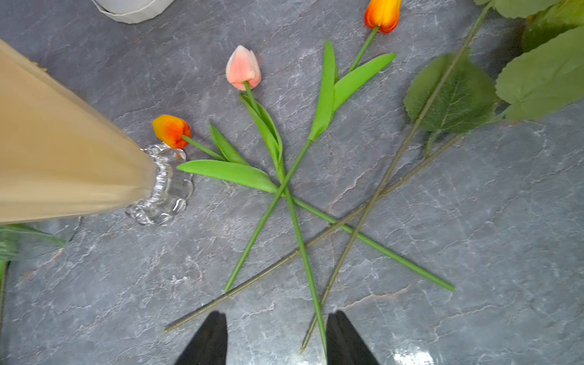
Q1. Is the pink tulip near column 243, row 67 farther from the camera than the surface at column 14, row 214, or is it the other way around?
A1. pink tulip near column 243, row 67

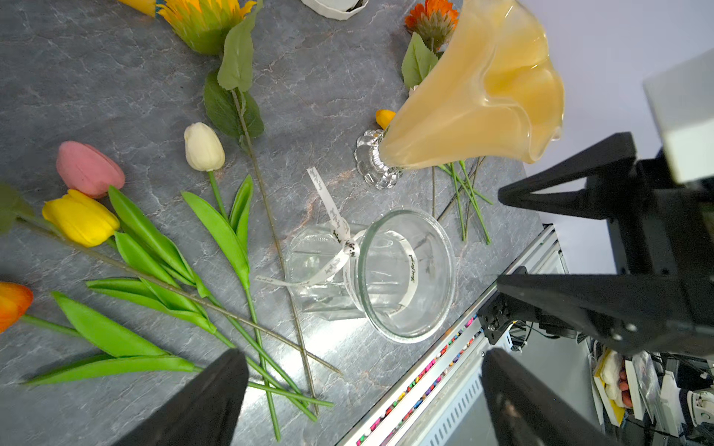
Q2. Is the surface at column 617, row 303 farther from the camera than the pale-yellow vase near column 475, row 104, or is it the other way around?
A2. pale-yellow vase near column 475, row 104

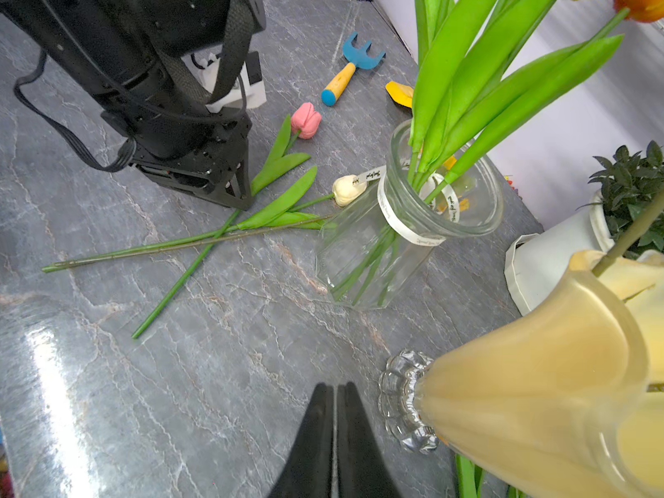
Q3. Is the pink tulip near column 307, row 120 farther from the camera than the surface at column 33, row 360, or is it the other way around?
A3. pink tulip near column 307, row 120

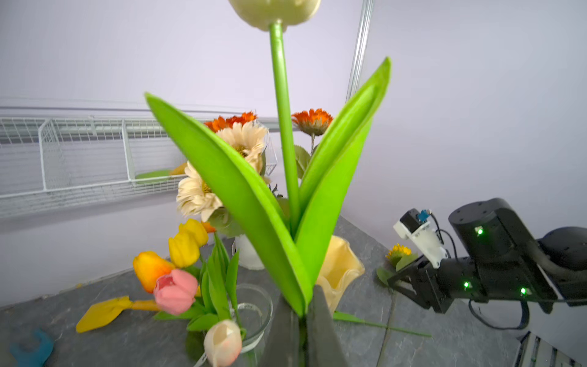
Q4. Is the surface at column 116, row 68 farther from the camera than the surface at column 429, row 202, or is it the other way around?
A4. surface at column 429, row 202

